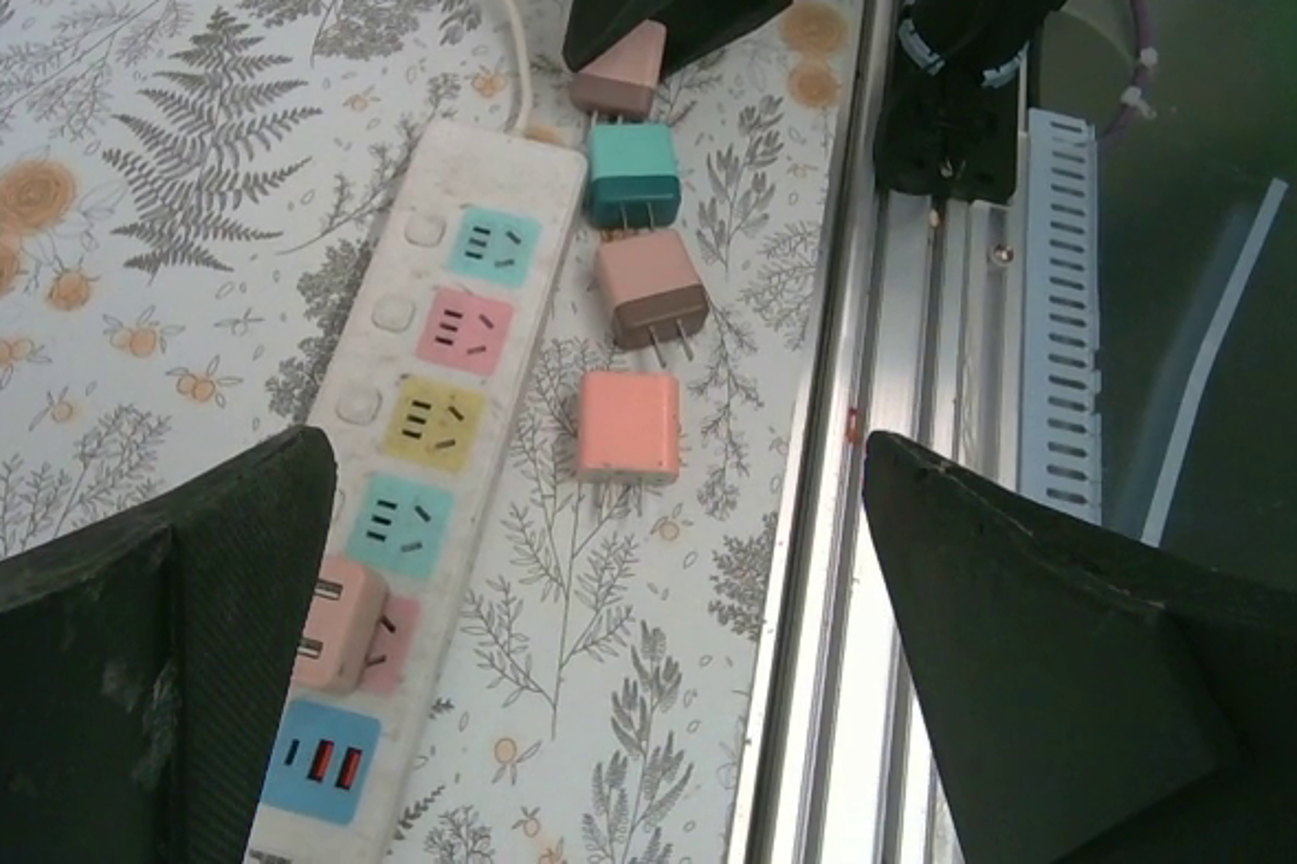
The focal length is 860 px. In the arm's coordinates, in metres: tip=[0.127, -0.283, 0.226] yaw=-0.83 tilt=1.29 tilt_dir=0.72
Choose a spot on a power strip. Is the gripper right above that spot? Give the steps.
Power strip: at (381, 359)
Going straight down, the gripper lands at: (570, 606)
Gap right in the image ≈ -0.078 m
Gap up in the image ≈ 0.092 m
Image right, in the arm's axes = (cos(yaw), sin(yaw)) = (cos(-0.83), sin(-0.83)) = (0.675, -0.738)
Image up, in the arm's axes = (-sin(yaw), cos(yaw)) = (0.738, 0.675)
Move = gap right × image right + gap up × image up = -0.078 × (0.675, -0.738) + 0.092 × (0.738, 0.675) = (0.015, 0.120) m
Goal = tip + move = (0.127, -0.283) + (0.015, 0.120) = (0.142, -0.163) m
Distance to move = √(0.015² + 0.120²) = 0.121 m
Lined up (within 0.02 m)? 0.121 ≥ 0.02, so no
